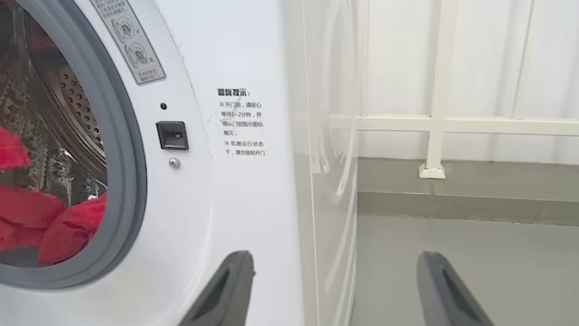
Operator: Can you tell me which is farther away, the white railing near (543,122) or the spot at pixel (131,73)?
Robot: the white railing near (543,122)
Operator: Please determine whether the spot at pixel (359,229) is closer to the camera than the spot at pixel (200,122).
Robot: nope
Operator: In three-dimensional space, how far apart are the spot at pixel (176,134) and the white railing near (543,122)?
Robot: about 113.4 cm
